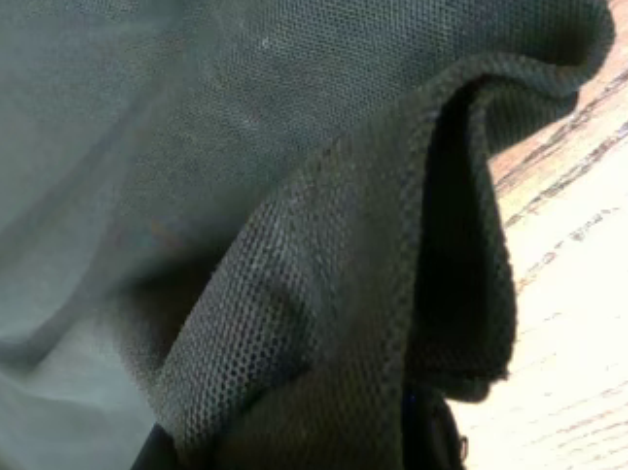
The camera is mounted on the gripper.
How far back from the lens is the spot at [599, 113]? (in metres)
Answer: Estimated at 0.121 metres.
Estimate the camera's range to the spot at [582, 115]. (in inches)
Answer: It's roughly 4.8 inches from the lens.
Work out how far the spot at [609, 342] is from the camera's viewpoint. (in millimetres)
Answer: The spot at [609, 342] sits about 150 millimetres away.
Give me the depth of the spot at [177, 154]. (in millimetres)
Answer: Approximately 155 millimetres.
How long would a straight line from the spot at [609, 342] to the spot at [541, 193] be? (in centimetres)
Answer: My estimate is 4.0 centimetres.
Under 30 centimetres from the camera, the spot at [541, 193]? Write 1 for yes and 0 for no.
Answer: 1
